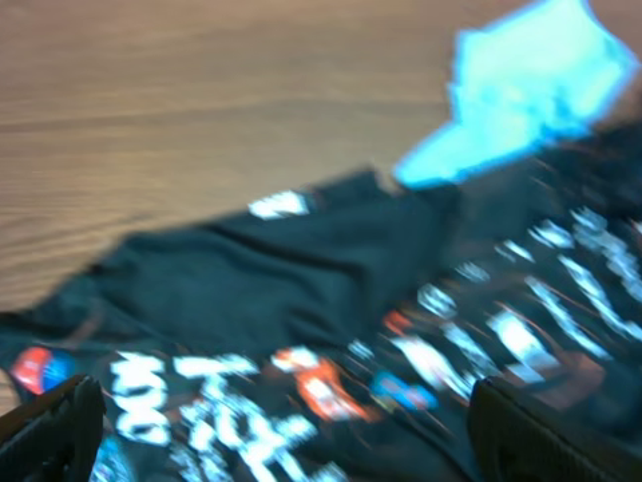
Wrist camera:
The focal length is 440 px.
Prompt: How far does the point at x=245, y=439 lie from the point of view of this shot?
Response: 28.4 centimetres

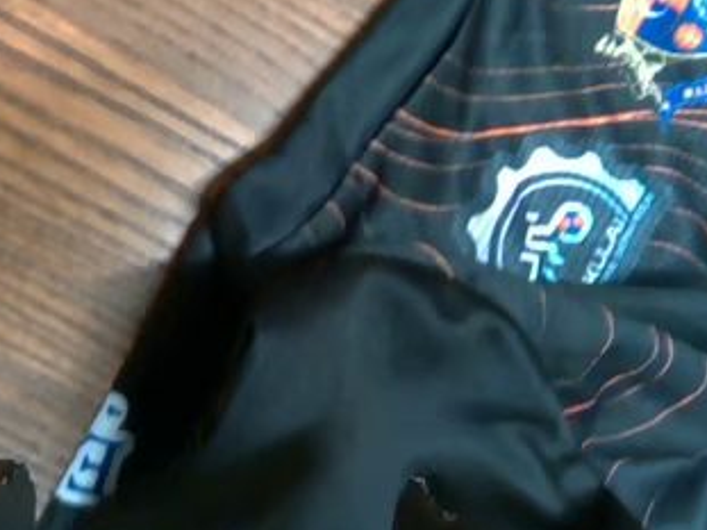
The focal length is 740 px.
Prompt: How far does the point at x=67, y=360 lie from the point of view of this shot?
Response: 15.4 centimetres

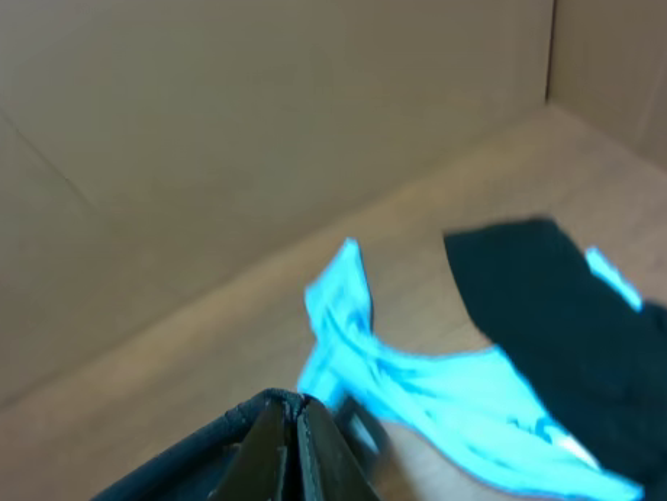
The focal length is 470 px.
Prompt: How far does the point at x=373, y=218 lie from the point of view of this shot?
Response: 74.4 centimetres

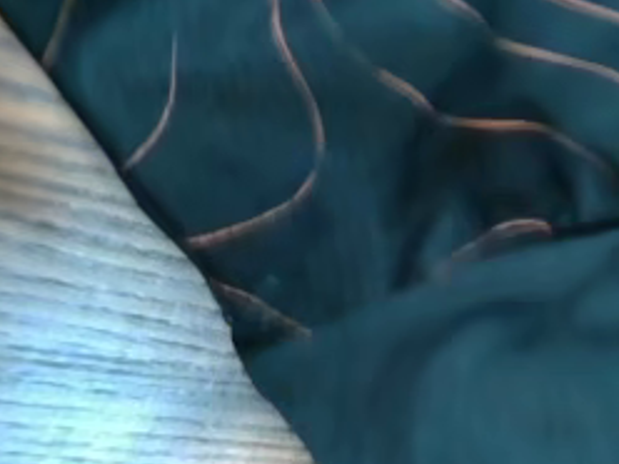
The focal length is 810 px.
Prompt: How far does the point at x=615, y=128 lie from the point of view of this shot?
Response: 14.6 centimetres

